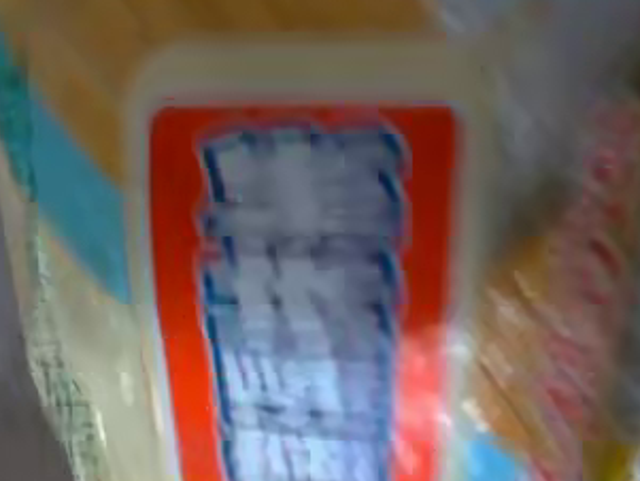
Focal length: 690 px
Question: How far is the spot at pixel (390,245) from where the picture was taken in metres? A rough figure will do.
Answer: That's 0.12 meters.

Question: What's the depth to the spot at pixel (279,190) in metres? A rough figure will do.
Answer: Close to 0.12 meters.

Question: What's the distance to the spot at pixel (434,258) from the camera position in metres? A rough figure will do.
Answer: The depth is 0.12 meters.

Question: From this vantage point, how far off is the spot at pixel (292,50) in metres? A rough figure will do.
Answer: The spot at pixel (292,50) sits about 0.11 meters away.

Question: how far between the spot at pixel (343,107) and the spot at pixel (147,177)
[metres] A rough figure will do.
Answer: Best guess: 0.04 meters.

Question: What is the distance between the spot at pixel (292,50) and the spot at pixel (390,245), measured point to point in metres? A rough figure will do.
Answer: Roughly 0.04 meters in a straight line.

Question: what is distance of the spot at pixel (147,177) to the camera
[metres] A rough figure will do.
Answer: About 0.12 meters.

